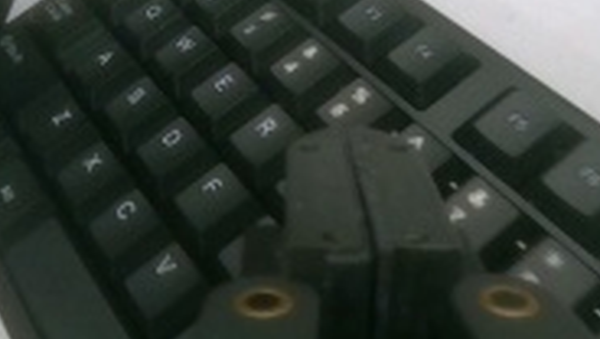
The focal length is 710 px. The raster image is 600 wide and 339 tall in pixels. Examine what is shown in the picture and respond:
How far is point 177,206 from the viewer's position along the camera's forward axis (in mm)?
161

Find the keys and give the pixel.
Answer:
[229,83]

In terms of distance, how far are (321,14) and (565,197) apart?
0.258ft

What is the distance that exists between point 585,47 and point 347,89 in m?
0.069

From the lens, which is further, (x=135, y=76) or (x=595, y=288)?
(x=135, y=76)

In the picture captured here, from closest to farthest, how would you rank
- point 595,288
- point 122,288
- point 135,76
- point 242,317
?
1. point 242,317
2. point 595,288
3. point 122,288
4. point 135,76

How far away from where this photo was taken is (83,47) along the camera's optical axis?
0.649ft

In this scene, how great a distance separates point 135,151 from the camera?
17.4 centimetres

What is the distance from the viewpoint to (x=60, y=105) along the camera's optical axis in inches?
7.34

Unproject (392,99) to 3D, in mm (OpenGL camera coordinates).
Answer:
(22, 17, -166)

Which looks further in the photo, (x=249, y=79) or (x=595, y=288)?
(x=249, y=79)

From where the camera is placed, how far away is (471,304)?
0.224ft

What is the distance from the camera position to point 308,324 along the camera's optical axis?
0.064m

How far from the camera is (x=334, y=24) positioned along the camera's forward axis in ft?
0.593

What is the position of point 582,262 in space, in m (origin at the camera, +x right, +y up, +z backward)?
(0.053, -0.017, -0.135)

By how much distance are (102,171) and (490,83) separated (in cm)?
9.4

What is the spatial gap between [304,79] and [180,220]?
0.045 meters

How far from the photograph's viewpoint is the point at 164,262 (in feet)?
0.505
